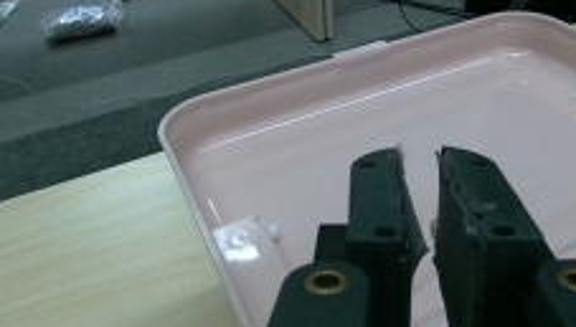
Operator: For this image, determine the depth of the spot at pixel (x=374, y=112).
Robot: Approx. 28.8cm.
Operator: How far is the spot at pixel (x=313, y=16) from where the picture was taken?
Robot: Approx. 170.9cm.
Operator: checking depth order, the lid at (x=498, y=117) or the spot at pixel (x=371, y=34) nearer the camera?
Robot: The lid at (x=498, y=117).
